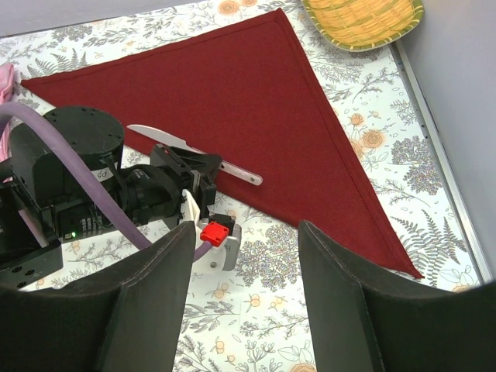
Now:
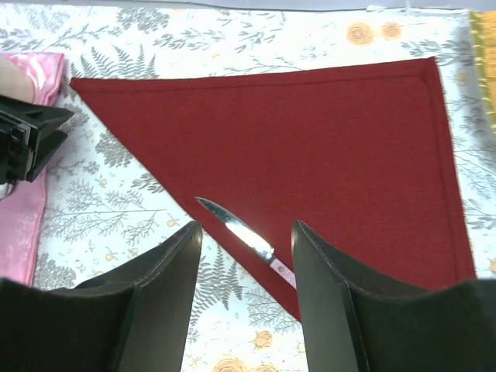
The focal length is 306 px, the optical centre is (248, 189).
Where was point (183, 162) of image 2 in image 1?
[117, 113]
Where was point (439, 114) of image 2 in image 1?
[292, 39]
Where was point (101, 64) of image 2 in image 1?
[44, 68]
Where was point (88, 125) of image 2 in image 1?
[39, 109]
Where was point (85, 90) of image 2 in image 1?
[34, 86]
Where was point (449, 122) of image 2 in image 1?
[301, 43]
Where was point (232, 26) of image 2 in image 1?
[139, 23]
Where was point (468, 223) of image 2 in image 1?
[329, 99]
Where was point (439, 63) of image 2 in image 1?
[285, 12]
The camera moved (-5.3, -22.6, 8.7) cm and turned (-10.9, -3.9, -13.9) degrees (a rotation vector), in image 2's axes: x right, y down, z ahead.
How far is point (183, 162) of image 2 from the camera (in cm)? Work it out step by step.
Match in image 1: (117, 113)
Lens distortion: small
With the camera's turn undone = (117, 113) rotated by (10.9, 3.9, 13.9) degrees = (162, 21)
Disparity in y = 21 - 162 = -141 px
Pixels from centre = 21 - 189 = -168 px
Depth = (focal length * move down - pixels from centre * move ahead) / disparity = (306 * (-22.6) - (-168) * 8.7) / (-141) = (-6915.6 - (-1461.6)) / (-141) = -5454 / (-141) = 38.7 cm
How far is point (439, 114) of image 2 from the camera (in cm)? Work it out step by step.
Match in image 1: (292, 39)
Lens distortion: small
With the camera's turn undone = (292, 39) rotated by (10.9, 3.9, 13.9) degrees = (368, -24)
Disparity in y = -24 - 114 = -138 px
Pixels from centre = -24 - 189 = -213 px
Depth = (focal length * move down - pixels from centre * move ahead) / disparity = (306 * (-22.6) - (-213) * 8.7) / (-138) = (-6915.6 - (-1853.1)) / (-138) = -5062.5 / (-138) = 36.7 cm
